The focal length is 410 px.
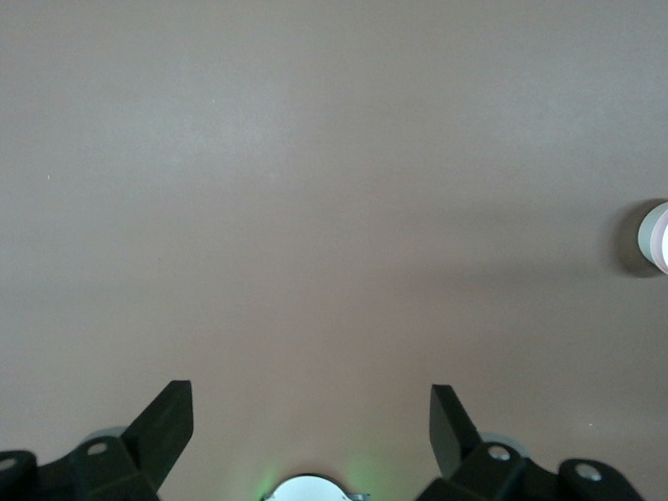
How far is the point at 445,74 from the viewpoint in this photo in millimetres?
572

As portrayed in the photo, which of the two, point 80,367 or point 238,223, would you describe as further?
point 80,367

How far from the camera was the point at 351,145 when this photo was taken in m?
0.60

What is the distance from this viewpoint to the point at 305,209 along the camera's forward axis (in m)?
0.62

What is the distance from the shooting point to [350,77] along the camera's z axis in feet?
1.90

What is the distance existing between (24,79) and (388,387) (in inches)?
28.80

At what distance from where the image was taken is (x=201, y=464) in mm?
713

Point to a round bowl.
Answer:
[655,238]

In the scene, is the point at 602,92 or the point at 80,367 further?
the point at 80,367

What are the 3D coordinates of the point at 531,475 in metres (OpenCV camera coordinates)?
(0.050, 0.056, 0.102)

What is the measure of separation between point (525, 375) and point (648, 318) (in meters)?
0.21

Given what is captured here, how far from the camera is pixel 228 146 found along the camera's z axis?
60.3cm

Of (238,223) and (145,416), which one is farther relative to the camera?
(238,223)

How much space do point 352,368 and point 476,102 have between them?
1.478 feet

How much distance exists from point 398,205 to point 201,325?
36.9 cm

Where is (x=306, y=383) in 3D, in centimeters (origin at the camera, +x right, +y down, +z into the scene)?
(-5.2, 21.4, 67.4)

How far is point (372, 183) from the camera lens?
1.986 feet

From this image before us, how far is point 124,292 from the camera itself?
2.147 feet
